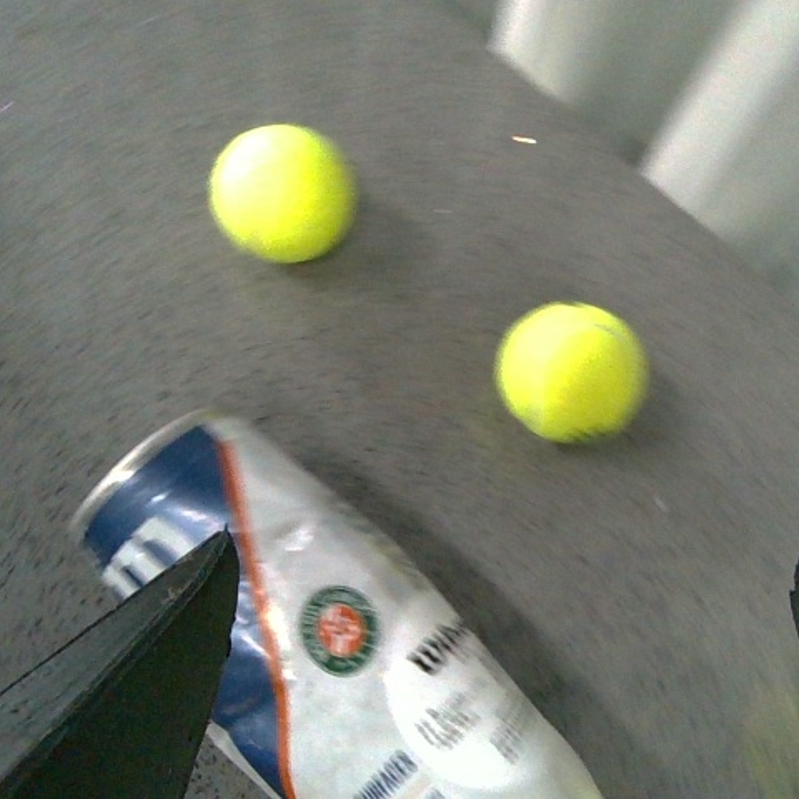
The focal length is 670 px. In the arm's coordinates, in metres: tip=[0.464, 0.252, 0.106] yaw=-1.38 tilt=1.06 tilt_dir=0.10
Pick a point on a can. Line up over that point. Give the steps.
Can: at (337, 651)
Going straight down, the gripper lands at: (401, 679)
Gap right in the picture: about -0.020 m
Gap up in the picture: about 0.008 m
Picture right, in the arm's axes = (cos(yaw), sin(yaw)) = (cos(-1.38), sin(-1.38)) = (0.190, -0.982)
Picture up, in the arm's axes = (-sin(yaw), cos(yaw)) = (0.982, 0.190)
Move = gap right * picture right + gap up * picture up = -0.020 * (0.190, -0.982) + 0.008 * (0.982, 0.190) = (0.004, 0.021) m
New position = tip + move = (0.464, 0.252) + (0.004, 0.021) = (0.468, 0.273) m
Distance to move = sqrt(0.004^2 + 0.021^2) = 0.021 m
Lined up already (within 0.02 m)? 0.021 >= 0.02, so no
